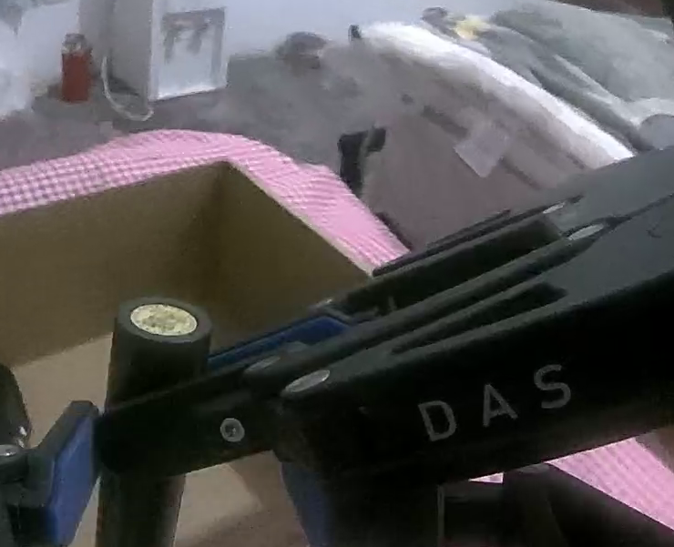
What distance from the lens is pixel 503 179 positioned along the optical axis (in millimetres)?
749

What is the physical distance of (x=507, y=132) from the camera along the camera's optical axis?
0.716 meters

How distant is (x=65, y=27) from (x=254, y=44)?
613 mm

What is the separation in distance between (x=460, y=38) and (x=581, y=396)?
835mm

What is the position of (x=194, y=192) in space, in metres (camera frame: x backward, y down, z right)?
(-0.398, -0.048, -0.084)

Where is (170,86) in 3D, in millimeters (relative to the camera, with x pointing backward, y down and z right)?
(-1741, -501, -433)

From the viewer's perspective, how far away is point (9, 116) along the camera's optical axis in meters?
1.532

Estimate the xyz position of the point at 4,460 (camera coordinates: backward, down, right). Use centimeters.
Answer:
(-9.7, 3.0, -5.2)

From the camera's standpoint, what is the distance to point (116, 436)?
121 mm

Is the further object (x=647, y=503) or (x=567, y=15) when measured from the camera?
(x=567, y=15)

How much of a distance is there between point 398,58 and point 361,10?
1563mm

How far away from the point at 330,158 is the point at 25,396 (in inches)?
52.68

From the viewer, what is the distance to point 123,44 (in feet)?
5.585

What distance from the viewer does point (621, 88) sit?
81.4cm

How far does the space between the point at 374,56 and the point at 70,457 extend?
78.5 cm

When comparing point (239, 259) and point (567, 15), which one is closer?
point (239, 259)

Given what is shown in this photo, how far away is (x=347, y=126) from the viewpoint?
1.793 m

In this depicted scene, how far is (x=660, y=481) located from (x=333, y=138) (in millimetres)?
1433

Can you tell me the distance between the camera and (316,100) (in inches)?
74.46

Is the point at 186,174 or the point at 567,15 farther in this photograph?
the point at 567,15

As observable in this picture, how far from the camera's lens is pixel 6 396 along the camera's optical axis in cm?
33.9
